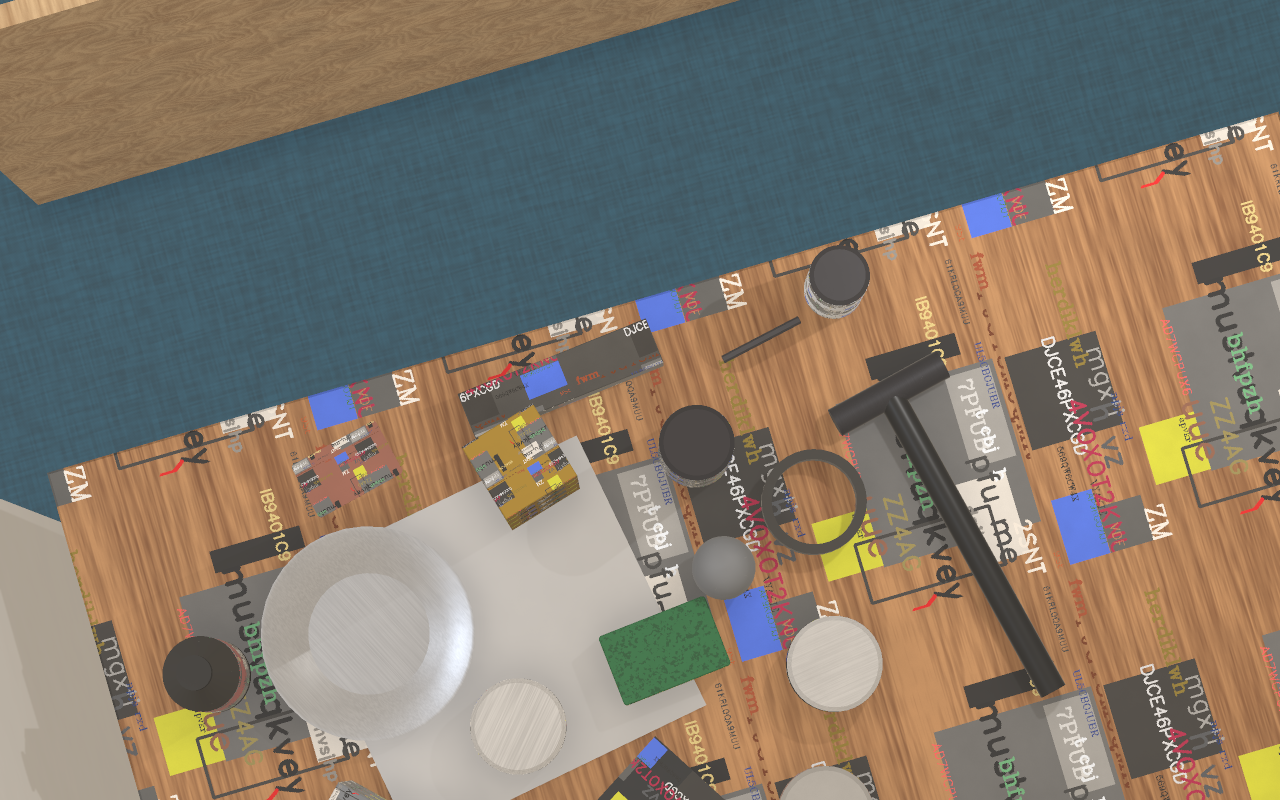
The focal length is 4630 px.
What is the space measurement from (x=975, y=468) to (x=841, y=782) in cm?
30.8

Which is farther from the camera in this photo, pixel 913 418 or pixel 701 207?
pixel 701 207

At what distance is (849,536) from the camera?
411.8 cm

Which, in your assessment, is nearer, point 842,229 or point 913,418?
point 913,418

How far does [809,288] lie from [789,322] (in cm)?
9.7

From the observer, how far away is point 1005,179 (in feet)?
16.162

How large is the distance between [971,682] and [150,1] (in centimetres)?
94.4

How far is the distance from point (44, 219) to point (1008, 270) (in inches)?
48.48

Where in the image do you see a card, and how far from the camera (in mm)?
(347, 469), 4144 mm

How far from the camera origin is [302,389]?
490.8 centimetres

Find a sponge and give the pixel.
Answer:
(664, 650)

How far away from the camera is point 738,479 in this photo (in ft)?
13.600

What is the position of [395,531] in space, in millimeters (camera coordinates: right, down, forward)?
(-218, 117, 4119)

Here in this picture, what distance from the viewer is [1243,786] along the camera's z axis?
4126 mm

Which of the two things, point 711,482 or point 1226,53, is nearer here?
point 711,482

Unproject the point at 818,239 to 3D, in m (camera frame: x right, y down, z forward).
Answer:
(0.190, -0.171, 4.921)

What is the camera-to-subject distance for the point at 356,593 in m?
4.130

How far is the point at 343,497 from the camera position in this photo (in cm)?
414.3

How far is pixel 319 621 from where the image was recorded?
13.544 ft
